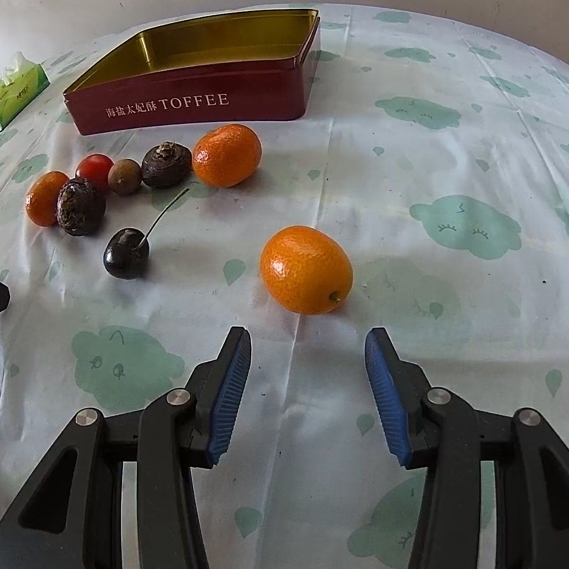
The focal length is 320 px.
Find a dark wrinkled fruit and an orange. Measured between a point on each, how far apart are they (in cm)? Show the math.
Dark wrinkled fruit: at (82, 205), depth ≈ 16.0 cm
Orange: at (304, 268), depth ≈ 12.4 cm
Offset across the image ≈ 14.2 cm
Depth offset = 16.0 - 12.4 = 3.6 cm
Total distance = sqrt(offset across the image^2 + depth offset^2) = sqrt(14.2^2 + 3.6^2) = 14.6 cm
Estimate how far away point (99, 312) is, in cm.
14.6
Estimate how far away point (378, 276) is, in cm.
15.4
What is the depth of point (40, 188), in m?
0.162
